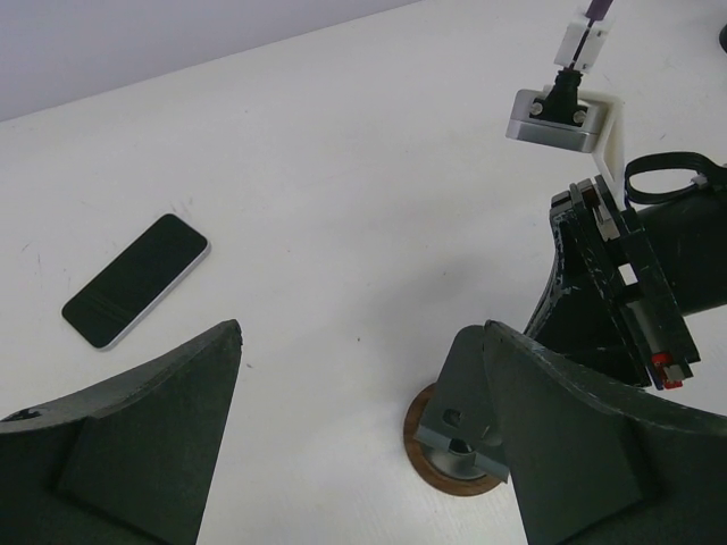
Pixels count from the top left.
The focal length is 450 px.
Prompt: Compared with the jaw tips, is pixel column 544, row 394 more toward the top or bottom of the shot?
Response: Pixel column 544, row 394 is nearer the bottom of the shot than the jaw tips.

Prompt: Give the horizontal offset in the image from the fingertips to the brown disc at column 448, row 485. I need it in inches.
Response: 2.6in to the right, more or less.

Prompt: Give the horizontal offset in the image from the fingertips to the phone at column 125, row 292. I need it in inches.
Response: 9.2in to the left, more or less.

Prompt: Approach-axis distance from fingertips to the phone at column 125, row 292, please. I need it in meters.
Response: 0.184m forward.

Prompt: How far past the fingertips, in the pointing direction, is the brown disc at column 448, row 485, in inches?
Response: Something like 0.6in.

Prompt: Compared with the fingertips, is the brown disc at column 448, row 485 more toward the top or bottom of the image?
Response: The brown disc at column 448, row 485 is nearer the bottom of the image than the fingertips.

